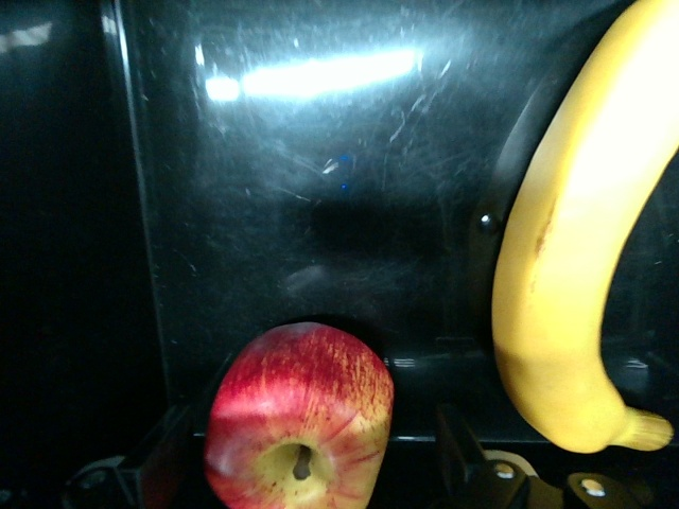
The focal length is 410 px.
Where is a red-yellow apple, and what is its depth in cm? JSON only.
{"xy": [299, 416], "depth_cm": 13.1}
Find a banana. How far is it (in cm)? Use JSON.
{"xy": [573, 276], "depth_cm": 14.1}
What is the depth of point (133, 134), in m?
0.169
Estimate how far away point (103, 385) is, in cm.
15.7
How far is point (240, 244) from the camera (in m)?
0.182
